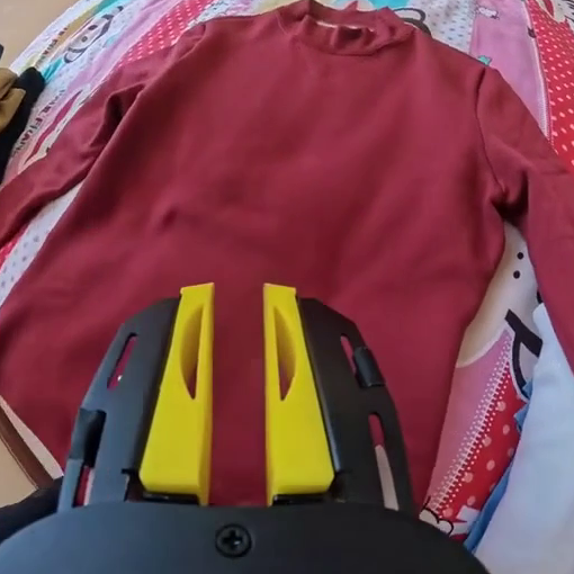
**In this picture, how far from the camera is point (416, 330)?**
Approx. 220 mm.

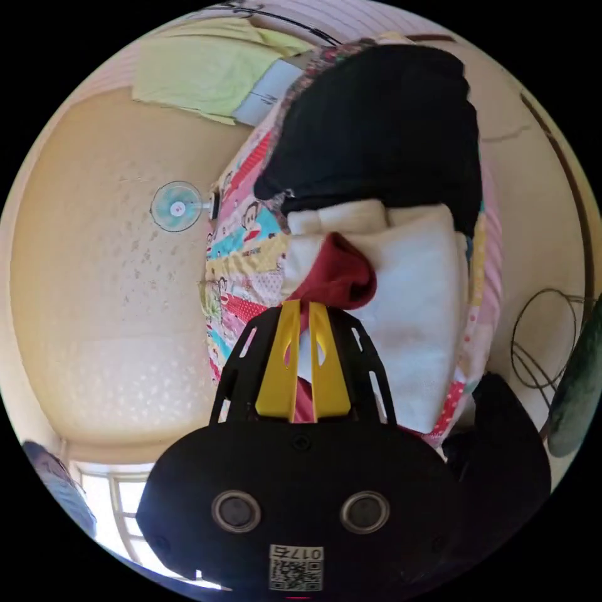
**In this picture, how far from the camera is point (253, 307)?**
Approx. 572 mm.

